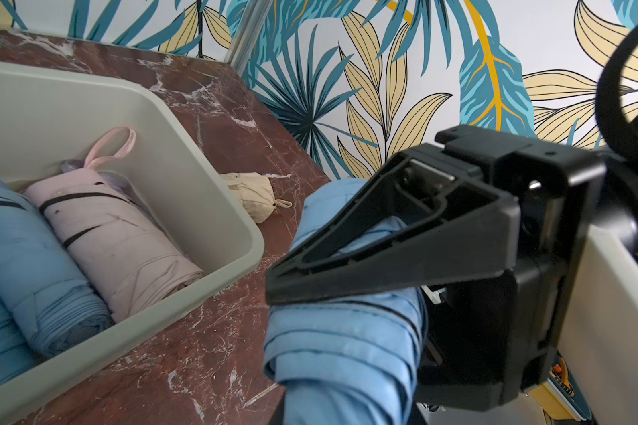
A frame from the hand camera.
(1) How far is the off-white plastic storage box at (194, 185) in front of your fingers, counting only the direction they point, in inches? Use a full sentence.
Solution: The remaining forward travel before the fingers are even with the off-white plastic storage box at (194, 185) is 8.0 in.
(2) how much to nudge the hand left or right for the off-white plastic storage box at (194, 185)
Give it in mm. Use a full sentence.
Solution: To line the gripper up with the off-white plastic storage box at (194, 185), it needs to move 155 mm left.
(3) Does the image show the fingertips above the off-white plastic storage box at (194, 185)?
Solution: No.
